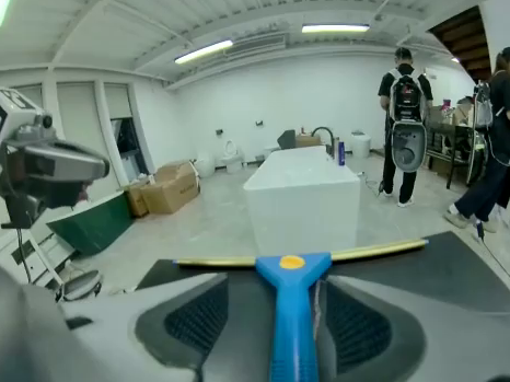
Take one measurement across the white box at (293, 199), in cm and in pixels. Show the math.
Actual size ≈ 72.3 cm
Endpoints: (246, 203), (359, 195)
Size in pixels = √((359 - 246)² + (203 - 195)²) = 113 px
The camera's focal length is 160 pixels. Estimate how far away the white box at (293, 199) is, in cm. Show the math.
Distance = focal length · actual size / size in pixels = 160 · 72.3 / 113 = 102.4 cm
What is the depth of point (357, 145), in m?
3.46
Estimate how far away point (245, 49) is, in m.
2.56
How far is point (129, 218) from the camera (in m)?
2.12
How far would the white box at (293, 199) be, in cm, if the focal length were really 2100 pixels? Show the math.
Distance = focal length · actual size / size in pixels = 2100 · 72.3 / 113 = 1343.6 cm
